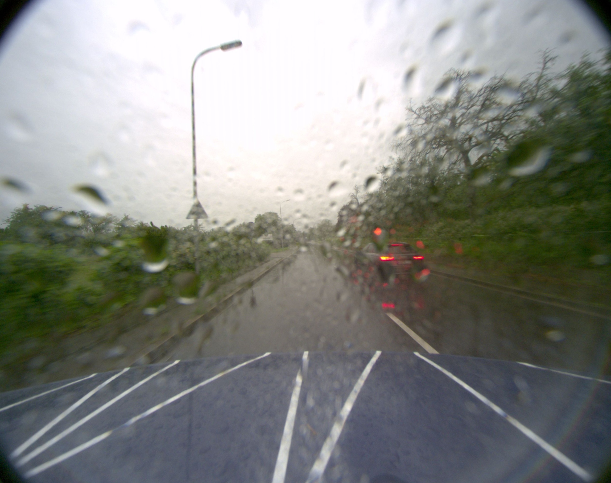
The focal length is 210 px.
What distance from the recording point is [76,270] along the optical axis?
3.82 meters

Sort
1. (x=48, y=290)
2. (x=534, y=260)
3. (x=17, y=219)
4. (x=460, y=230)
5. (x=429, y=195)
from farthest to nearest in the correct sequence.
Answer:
(x=17, y=219), (x=429, y=195), (x=460, y=230), (x=534, y=260), (x=48, y=290)

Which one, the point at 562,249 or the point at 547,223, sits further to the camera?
the point at 547,223

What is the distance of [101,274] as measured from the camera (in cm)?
479

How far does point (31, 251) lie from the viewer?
40.6 metres

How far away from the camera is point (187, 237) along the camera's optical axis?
4404cm

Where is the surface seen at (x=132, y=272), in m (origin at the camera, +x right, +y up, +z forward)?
(-4.09, -0.67, 5.04)

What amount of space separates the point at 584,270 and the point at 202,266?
39.6 ft

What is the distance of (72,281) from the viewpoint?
12.2 feet

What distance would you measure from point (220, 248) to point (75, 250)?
4921cm

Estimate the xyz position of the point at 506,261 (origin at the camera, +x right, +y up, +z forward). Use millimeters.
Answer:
(7281, -646, 7819)

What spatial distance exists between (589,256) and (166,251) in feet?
42.3

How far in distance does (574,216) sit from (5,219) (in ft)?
261

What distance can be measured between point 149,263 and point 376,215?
27140 mm

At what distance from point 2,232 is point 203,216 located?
61.0 metres

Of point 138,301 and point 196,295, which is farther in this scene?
point 196,295

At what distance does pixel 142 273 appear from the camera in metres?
5.31

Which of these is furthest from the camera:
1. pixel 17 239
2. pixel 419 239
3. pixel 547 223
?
pixel 17 239

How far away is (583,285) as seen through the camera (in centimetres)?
562

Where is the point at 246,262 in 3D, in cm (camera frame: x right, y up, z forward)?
(-394, -120, 1398)

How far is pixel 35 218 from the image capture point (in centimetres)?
4646

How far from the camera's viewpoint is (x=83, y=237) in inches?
1906

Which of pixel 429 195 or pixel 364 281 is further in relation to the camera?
pixel 429 195
